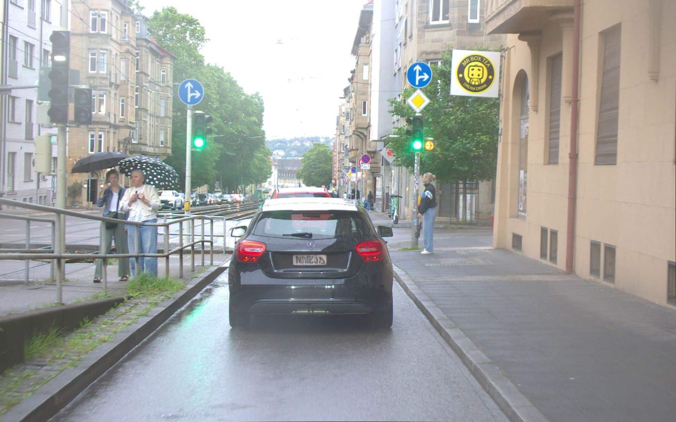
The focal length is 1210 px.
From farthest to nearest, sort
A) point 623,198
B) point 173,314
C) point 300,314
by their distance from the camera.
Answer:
point 623,198, point 173,314, point 300,314

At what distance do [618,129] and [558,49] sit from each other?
4.95 meters

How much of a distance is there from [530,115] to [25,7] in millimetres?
52986

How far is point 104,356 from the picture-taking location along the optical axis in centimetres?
1004

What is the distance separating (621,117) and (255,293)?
7.40 m

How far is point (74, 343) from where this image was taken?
412 inches

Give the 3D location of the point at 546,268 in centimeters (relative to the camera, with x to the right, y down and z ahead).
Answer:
(373, 108, 2129)

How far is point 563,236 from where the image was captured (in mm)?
21404

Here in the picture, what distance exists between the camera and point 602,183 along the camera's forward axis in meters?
18.2

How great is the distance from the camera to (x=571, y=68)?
21.1 m

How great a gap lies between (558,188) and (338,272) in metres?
10.4

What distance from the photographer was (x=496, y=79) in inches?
1048

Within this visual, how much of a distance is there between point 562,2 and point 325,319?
9.04 meters

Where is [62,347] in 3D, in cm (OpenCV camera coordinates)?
(-231, 118, 1019)

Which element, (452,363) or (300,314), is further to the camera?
(300,314)

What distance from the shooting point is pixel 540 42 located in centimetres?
2288

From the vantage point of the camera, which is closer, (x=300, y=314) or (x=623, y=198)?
(x=300, y=314)

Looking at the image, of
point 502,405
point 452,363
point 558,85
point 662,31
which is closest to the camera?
point 502,405

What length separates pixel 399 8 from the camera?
71130 millimetres

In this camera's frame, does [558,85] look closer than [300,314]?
No

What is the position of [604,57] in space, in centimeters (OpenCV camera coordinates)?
(410, -226, 1841)

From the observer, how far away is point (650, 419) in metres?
7.61

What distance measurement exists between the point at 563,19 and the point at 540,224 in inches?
198
